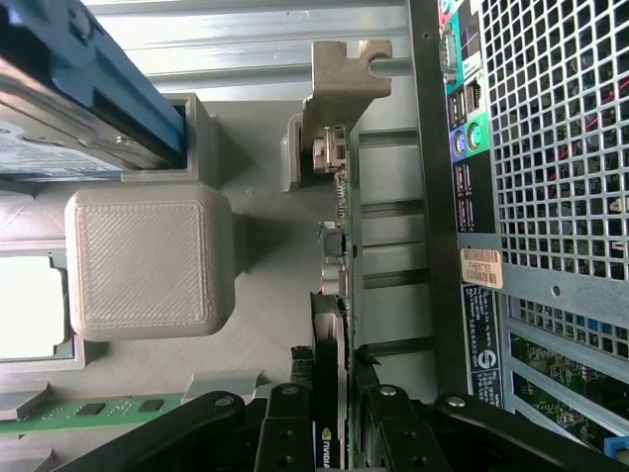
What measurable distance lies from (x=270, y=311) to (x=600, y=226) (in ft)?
0.504

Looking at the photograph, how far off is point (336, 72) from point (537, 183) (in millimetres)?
92

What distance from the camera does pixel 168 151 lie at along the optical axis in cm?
15.7

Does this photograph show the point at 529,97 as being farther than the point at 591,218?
Yes

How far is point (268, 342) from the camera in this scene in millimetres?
214

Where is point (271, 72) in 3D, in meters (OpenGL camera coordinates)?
(-0.024, 0.091, -0.218)

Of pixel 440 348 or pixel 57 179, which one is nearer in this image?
pixel 57 179

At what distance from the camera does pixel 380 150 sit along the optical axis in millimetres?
223

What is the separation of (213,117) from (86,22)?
12.6 centimetres

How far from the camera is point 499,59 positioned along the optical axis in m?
0.158

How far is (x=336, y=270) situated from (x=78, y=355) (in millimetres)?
141

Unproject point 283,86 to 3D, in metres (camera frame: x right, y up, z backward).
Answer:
(-0.017, 0.084, -0.218)

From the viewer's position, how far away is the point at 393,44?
8.78 inches

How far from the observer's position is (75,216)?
0.233 ft

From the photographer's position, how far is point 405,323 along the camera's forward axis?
8.80 inches

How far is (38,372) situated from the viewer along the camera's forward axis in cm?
20.0

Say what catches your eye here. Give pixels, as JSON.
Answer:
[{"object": "gpu", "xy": [340, 227]}]
